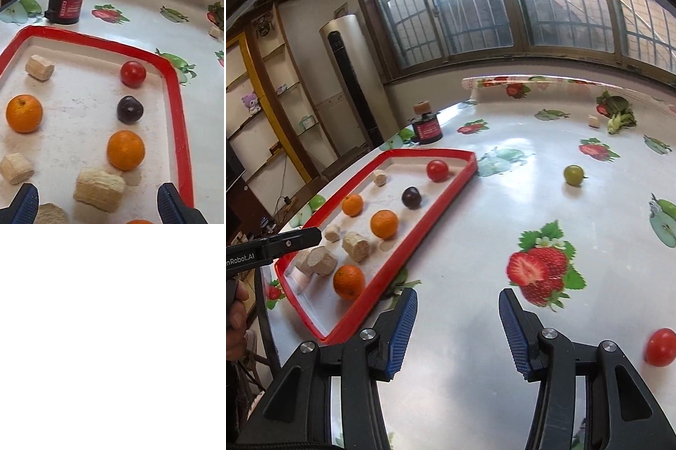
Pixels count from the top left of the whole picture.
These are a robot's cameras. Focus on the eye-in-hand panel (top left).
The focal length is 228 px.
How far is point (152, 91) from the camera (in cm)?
28.2
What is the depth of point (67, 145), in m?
0.208
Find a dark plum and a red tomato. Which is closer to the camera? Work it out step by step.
Dark plum: at (130, 109), depth ≈ 22.6 cm
Red tomato: at (133, 74), depth ≈ 26.0 cm
Compare the depths: 22.6 < 26.0
Closer to the camera: dark plum
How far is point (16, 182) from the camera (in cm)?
16.9
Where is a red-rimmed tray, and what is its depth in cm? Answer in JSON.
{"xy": [177, 122], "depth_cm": 23.4}
